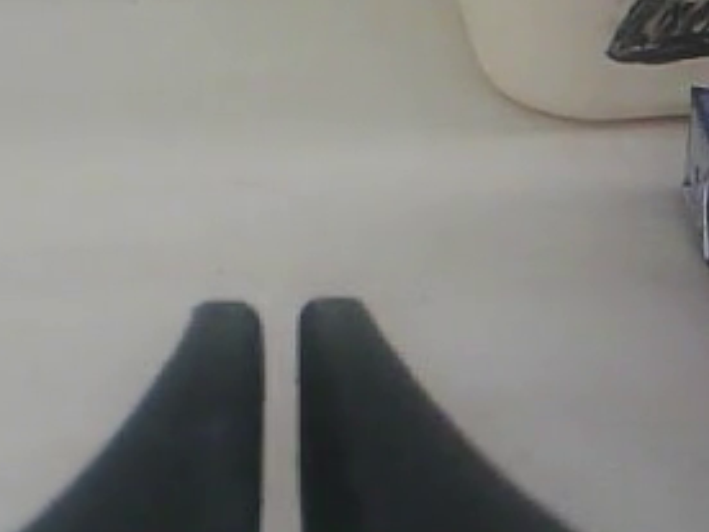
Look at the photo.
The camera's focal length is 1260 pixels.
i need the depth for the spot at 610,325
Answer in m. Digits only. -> 0.403
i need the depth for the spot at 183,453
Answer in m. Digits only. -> 0.088
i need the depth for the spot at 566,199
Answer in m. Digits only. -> 0.453
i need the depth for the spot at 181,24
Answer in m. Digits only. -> 0.567
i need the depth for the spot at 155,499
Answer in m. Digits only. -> 0.081
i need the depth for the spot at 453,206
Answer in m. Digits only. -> 0.452
